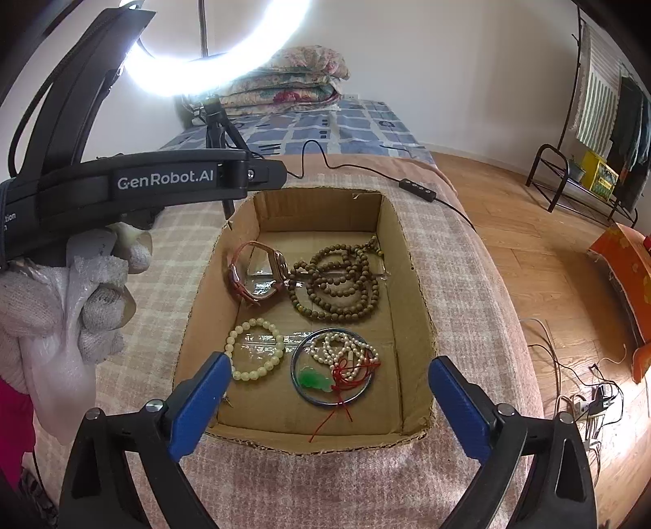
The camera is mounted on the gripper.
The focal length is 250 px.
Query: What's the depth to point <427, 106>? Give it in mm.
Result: 1202 mm
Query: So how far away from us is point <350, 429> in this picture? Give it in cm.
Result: 17.0 cm
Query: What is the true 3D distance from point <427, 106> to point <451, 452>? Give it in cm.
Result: 172.0 cm
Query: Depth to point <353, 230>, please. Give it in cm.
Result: 31.8 cm
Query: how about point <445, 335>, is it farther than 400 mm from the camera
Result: No
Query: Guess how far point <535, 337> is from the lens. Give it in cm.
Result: 55.8 cm
